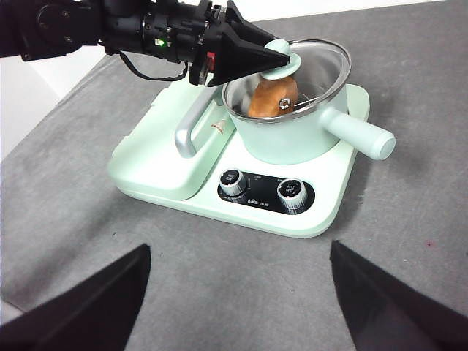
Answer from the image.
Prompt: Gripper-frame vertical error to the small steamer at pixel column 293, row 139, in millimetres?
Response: 31 mm down.

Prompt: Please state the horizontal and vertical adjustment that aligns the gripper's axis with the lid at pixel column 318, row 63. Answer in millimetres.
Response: 99 mm to the right and 52 mm up.

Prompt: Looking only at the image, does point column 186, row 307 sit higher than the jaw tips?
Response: No.

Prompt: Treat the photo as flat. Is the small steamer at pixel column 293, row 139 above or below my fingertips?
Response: Above.

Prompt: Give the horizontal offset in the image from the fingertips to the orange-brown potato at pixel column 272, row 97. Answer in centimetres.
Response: 4 cm to the right.

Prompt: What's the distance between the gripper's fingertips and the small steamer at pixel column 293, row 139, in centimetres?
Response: ~29 cm.

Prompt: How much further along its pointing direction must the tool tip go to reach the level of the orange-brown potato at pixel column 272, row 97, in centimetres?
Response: ~31 cm.

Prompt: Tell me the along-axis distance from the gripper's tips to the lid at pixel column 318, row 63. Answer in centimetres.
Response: ~34 cm.

